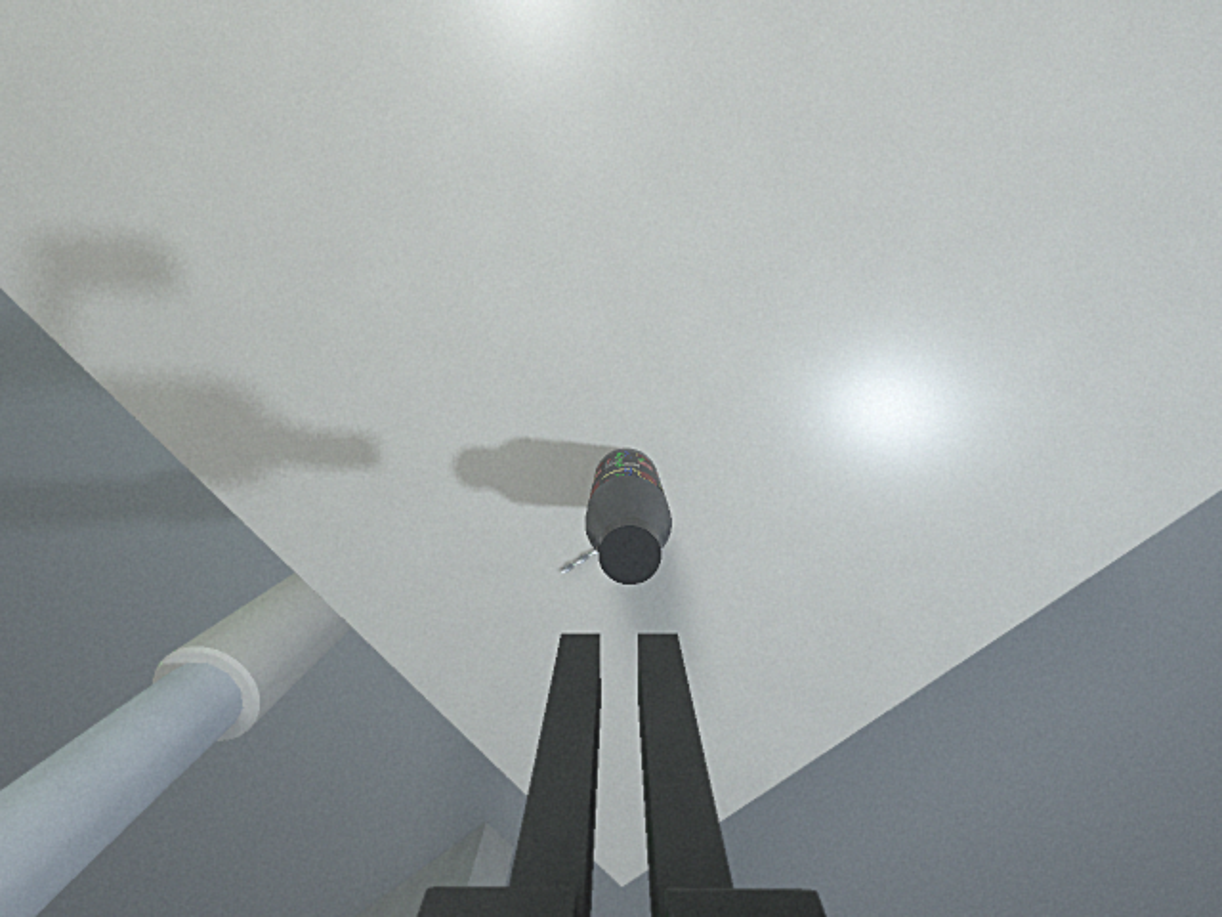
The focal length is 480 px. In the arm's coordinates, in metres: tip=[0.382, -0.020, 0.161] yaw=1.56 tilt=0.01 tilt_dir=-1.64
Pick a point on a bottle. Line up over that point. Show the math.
Bottle: pixel (627, 505)
Where the gripper would land: (619, 547)
Offset right in the image ≈ 0.004 m
Offset up in the image ≈ 0.012 m
Image right, in the arm's axes = (cos(yaw), sin(yaw)) = (cos(1.56), sin(1.56)) = (0.011, 1.000)
Image up, in the arm's axes = (-sin(yaw), cos(yaw)) = (-1.000, 0.011)
Move = offset right × image right + offset up × image up = 0.004 × (0.011, 1.000) + 0.012 × (-1.000, 0.011) = (-0.012, 0.004) m
Target = tip + move = (0.382, -0.020) + (-0.012, 0.004) = (0.370, -0.016) m
Length of the move = √((-0.012)² + 0.004²) = 0.013 m
Lined up before the move (within 0.02 m)? 0.013 < 0.02, so yes
